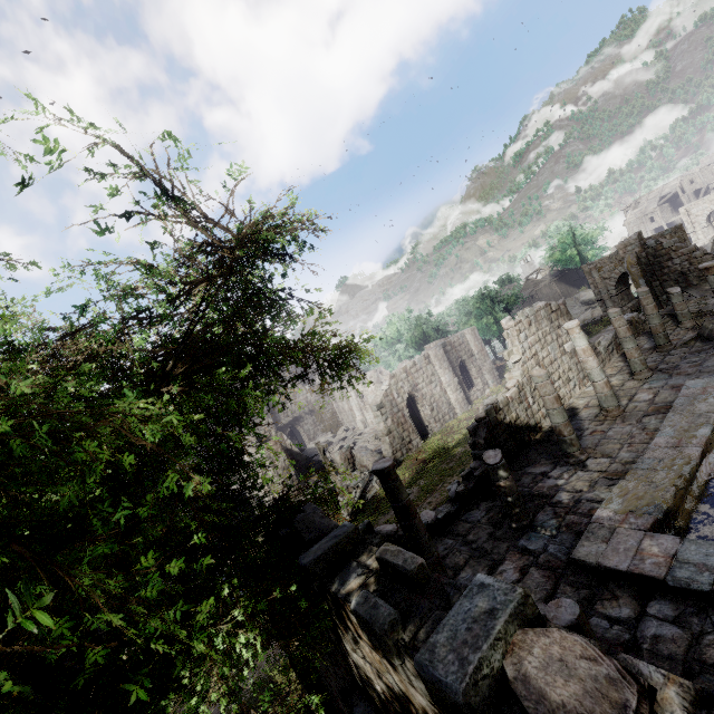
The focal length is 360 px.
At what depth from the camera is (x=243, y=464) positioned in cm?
616

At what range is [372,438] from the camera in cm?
3425

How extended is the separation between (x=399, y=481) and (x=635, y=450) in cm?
841

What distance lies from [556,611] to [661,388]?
12.5 meters

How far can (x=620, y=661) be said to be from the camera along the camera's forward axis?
202cm

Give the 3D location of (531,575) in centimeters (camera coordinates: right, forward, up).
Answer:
(426, 870, -532)

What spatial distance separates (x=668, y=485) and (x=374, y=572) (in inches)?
360

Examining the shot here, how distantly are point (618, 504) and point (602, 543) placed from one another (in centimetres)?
141

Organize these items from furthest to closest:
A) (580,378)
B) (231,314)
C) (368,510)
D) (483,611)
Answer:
(368,510), (580,378), (231,314), (483,611)

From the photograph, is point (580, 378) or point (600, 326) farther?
point (600, 326)

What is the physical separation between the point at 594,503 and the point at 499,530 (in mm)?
2718

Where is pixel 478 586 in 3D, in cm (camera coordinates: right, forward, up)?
(90, 265, -170)

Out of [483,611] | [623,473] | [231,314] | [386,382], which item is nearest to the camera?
[483,611]

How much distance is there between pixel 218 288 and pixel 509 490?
397 inches

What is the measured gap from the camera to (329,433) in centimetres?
3991

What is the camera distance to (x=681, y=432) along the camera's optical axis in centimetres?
1077

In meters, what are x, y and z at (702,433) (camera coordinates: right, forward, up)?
(9.97, 10.30, -2.21)

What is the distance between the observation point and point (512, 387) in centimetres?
1541

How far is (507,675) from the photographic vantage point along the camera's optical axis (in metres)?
2.10

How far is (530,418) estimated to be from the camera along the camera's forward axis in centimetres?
1541

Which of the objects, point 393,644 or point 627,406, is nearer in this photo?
point 393,644

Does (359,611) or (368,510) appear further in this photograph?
(368,510)

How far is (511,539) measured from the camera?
10188 mm
